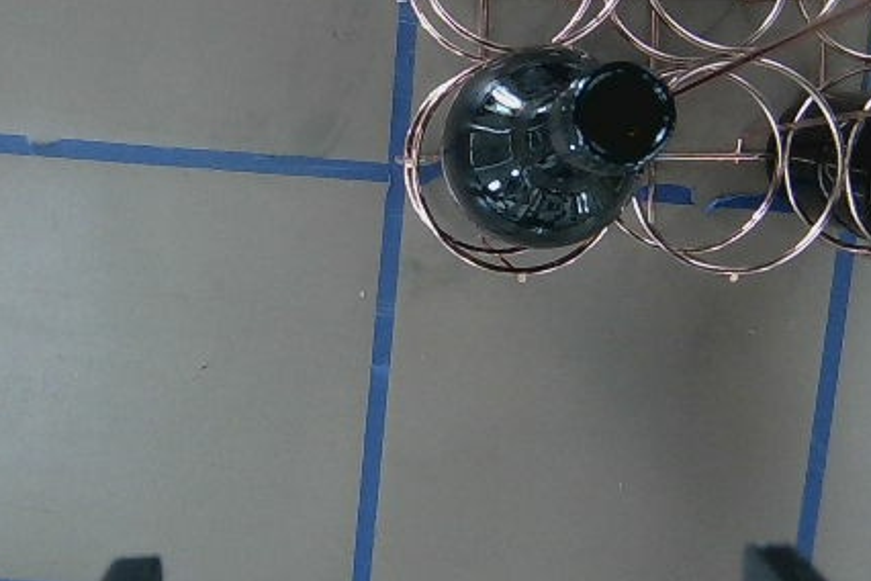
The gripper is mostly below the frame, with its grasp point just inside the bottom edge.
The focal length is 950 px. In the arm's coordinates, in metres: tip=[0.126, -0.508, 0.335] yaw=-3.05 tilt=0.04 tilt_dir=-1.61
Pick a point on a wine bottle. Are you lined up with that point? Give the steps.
Wine bottle: at (557, 129)
Going straight down, the gripper lands at: (398, 299)
Offset right in the image ≈ 0.036 m
Offset up in the image ≈ 0.077 m
Image right, in the arm's axes = (cos(yaw), sin(yaw)) = (cos(-3.05), sin(-3.05)) = (-0.996, -0.091)
Image up, in the arm's axes = (-sin(yaw), cos(yaw)) = (0.091, -0.996)
Move = offset right × image right + offset up × image up = 0.036 × (-0.996, -0.091) + 0.077 × (0.091, -0.996) = (-0.029, -0.080) m
Target = tip + move = (0.126, -0.508) + (-0.029, -0.080) = (0.097, -0.588) m
Distance to move = √((-0.029)² + (-0.080)²) = 0.085 m
Lined up (within 0.02 m)? 0.085 ≥ 0.02, so no
